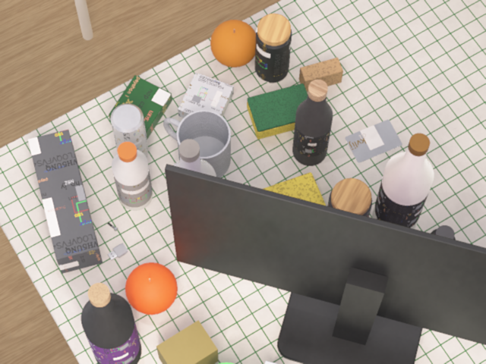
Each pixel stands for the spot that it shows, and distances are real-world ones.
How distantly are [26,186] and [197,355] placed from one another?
437mm

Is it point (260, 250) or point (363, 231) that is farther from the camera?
point (260, 250)

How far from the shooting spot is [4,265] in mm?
2975

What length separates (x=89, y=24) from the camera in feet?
10.375

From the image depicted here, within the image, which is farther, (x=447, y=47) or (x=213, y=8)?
(x=213, y=8)

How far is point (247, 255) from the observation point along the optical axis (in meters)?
1.789

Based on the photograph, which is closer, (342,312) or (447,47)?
(342,312)

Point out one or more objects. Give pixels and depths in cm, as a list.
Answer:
- bottle [405,184]: 183.7 cm

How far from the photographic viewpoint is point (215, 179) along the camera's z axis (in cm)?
156.9

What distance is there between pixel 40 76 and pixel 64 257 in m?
1.332

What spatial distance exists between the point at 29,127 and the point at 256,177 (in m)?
1.209

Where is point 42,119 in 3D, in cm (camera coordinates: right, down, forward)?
(-51.9, -16.2, 313.2)

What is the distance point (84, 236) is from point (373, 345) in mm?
496

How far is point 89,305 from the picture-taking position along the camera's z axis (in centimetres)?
174.0

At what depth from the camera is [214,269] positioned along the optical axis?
6.209 ft

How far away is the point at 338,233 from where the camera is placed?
1.609 m

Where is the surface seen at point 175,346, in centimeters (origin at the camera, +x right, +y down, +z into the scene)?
(-10.4, 25.4, 187.5)

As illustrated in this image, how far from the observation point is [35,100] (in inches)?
124.15
